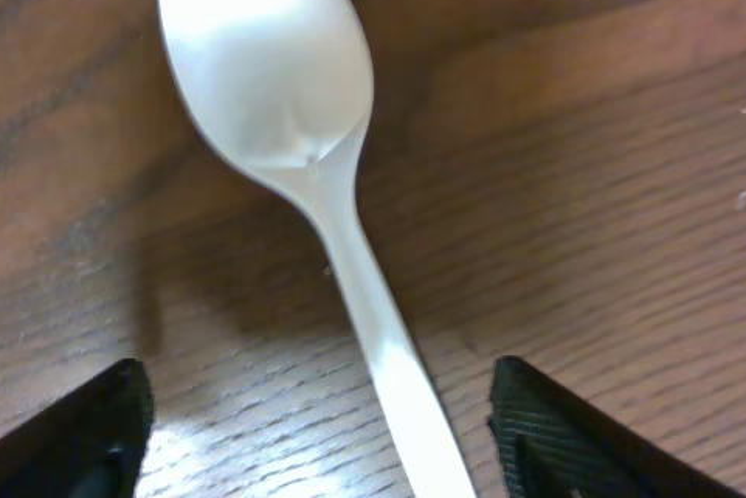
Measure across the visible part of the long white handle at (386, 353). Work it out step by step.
Real size: about 1.0 cm
Edge pixels: (368, 361), (411, 344)
Apparent size = sqrt((411 - 368)^2 + (361 - 344)^2) = 46 px
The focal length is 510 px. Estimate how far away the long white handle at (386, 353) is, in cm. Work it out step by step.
Depth = focal length * real size / apparent size = 510 * 1.0 / 46 = 11.1 cm
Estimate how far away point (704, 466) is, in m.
0.115
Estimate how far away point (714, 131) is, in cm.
10.7
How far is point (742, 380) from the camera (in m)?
0.113
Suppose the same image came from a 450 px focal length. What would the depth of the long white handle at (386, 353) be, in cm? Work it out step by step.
Depth = focal length * real size / apparent size = 450 * 1.0 / 46 = 9.8 cm
